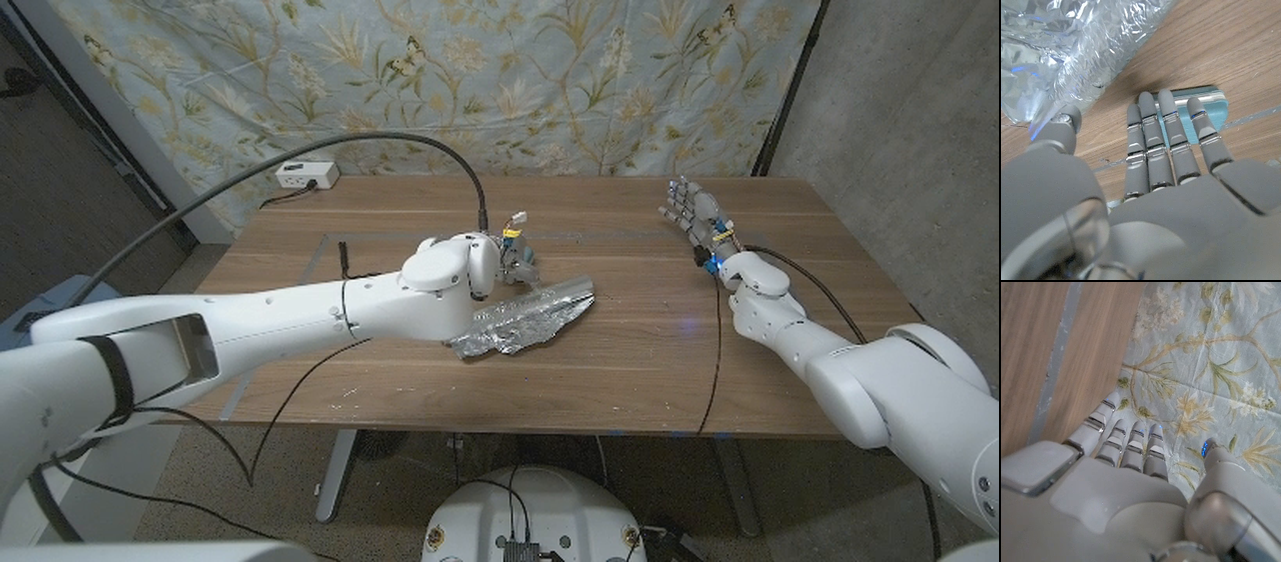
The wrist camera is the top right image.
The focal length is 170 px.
If you stretched a string from the pale blue soap box at (1215, 110) straight to pixel (1006, 67), how long would it be?
[a] 0.230 m
[b] 0.488 m
a
If you stretched a string from the foil at (1056, 47) straight to pixel (1017, 101), how long would it be?
[a] 0.037 m
[b] 0.118 m
[c] 0.080 m
[d] 0.055 m
c
If you stretched a string from pixel (1192, 29) straight to pixel (1035, 84), how long would it be?
[a] 0.180 m
[b] 0.097 m
a
If you stretched a string from pixel (1277, 114) straight to pixel (1256, 71), how long would it be?
[a] 0.236 m
[b] 0.135 m
b
Would you say pixel (1256, 71) lies more than 0.4 m from where the camera is?
[a] No
[b] Yes
a
